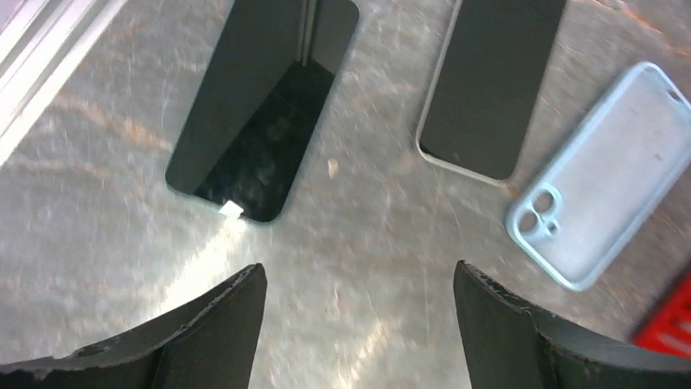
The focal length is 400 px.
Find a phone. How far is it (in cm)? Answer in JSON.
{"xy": [482, 93], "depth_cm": 25.7}
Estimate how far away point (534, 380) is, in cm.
8.0
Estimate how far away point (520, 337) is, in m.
0.09
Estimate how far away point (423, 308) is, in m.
0.27
